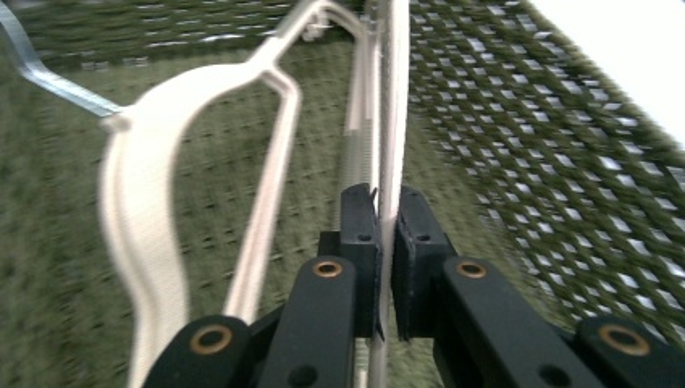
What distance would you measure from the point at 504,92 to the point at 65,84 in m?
0.288

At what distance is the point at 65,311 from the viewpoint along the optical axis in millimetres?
171

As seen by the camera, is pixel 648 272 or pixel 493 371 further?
pixel 648 272

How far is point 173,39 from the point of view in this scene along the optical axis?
10.29 inches

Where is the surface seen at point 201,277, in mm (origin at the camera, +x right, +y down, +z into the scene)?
(-78, 46, 192)

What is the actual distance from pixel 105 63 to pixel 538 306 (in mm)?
340

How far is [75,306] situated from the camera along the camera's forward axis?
0.568 feet

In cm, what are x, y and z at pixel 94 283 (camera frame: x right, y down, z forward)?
(-12.9, 4.6, 18.0)

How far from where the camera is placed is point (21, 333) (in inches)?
5.19

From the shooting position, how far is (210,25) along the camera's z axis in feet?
0.866

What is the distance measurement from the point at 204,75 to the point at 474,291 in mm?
160

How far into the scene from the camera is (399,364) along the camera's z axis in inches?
7.47

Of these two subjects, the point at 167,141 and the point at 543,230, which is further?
the point at 543,230

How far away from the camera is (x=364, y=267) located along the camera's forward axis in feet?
0.261

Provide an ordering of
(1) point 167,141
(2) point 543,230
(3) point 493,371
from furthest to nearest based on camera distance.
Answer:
(2) point 543,230 > (1) point 167,141 > (3) point 493,371

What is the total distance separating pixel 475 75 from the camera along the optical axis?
9.03 inches

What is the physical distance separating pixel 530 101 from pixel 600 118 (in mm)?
39

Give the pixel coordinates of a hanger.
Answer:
(395, 122)
